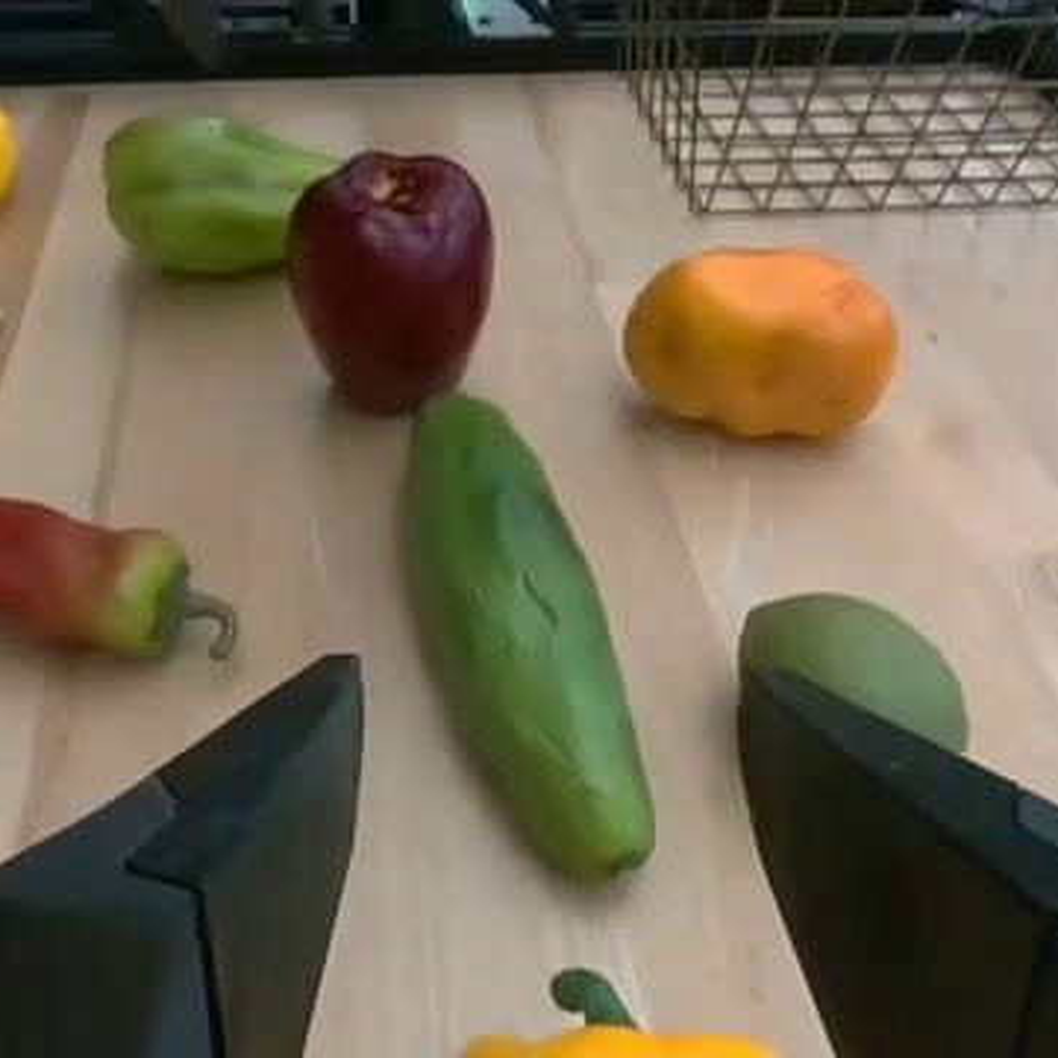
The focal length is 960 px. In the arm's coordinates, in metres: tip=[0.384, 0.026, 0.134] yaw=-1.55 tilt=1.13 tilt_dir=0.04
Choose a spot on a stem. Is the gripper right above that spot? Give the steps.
Stem: at (580, 988)
Going straight down, the gripper lands at: (543, 1011)
Gap right in the picture ≈ 0.007 m
Gap up in the picture ≈ 0.003 m
Picture right, in the arm's axes = (cos(yaw), sin(yaw)) = (cos(-1.55), sin(-1.55)) = (0.021, -1.000)
Picture up, in the arm's axes = (-sin(yaw), cos(yaw)) = (1.000, 0.021)
Move = gap right · picture right + gap up · picture up = 0.007 · (0.021, -1.000) + 0.003 · (1.000, 0.021) = (0.003, -0.007) m
Goal = tip + move = (0.384, 0.026) + (0.003, -0.007) = (0.387, 0.019) m
Length of the move = √(0.003² + (-0.007)²) = 0.008 m
Lined up (within 0.02 m)? 0.008 < 0.02, so yes
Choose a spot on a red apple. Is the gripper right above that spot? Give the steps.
Red apple: at (392, 224)
Going straight down, the gripper lands at: (543, 1011)
Gap right in the picture ≈ -0.040 m
Gap up in the picture ≈ 0.211 m
Picture right, in the arm's axes = (cos(yaw), sin(yaw)) = (cos(-1.55), sin(-1.55)) = (0.021, -1.000)
Picture up, in the arm's axes = (-sin(yaw), cos(yaw)) = (1.000, 0.021)
Move = gap right · picture right + gap up · picture up = -0.040 · (0.021, -1.000) + 0.211 · (1.000, 0.021) = (0.210, 0.044) m
Goal = tip + move = (0.384, 0.026) + (0.210, 0.044) = (0.594, 0.070) m
Length of the move = √(0.210² + 0.044²) = 0.215 m
Lined up (within 0.02 m)? 0.215 ≥ 0.02, so no
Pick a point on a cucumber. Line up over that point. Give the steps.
Cucumber: at (504, 589)
Going straight down, the gripper lands at: (543, 1011)
Gap right in the picture ≈ -0.007 m
Gap up in the picture ≈ 0.099 m
Picture right, in the arm's axes = (cos(yaw), sin(yaw)) = (cos(-1.55), sin(-1.55)) = (0.021, -1.000)
Picture up, in the arm's axes = (-sin(yaw), cos(yaw)) = (1.000, 0.021)
Move = gap right · picture right + gap up · picture up = -0.007 · (0.021, -1.000) + 0.099 · (1.000, 0.021) = (0.099, 0.009) m
Goal = tip + move = (0.384, 0.026) + (0.099, 0.009) = (0.483, 0.035) m
Length of the move = √(0.099² + 0.009²) = 0.099 m
Lined up before the move (within 0.02 m)? 0.099 ≥ 0.02, so no
